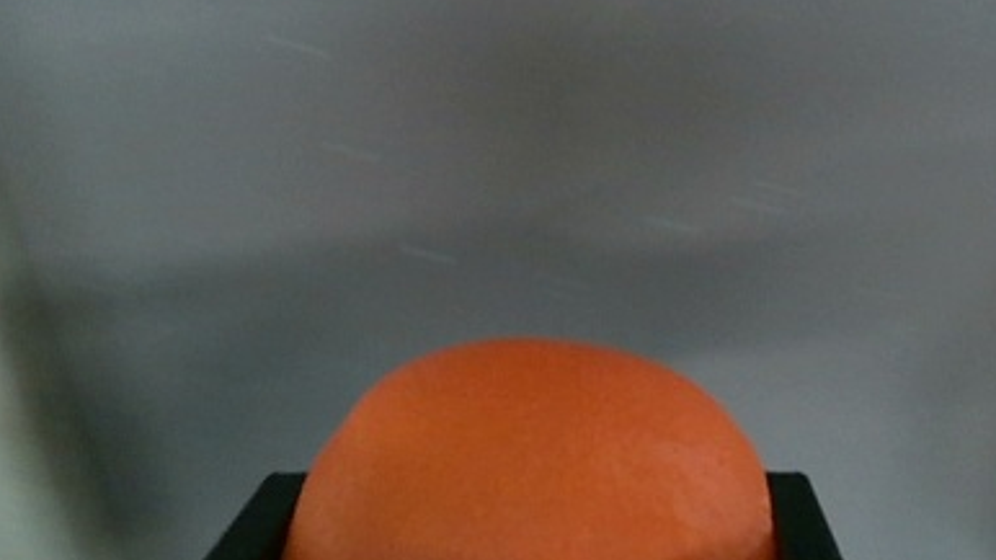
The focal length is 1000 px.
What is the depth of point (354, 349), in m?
0.232
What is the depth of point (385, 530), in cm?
12.2
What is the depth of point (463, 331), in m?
0.235
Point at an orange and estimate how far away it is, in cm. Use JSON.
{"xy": [530, 556], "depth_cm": 12.0}
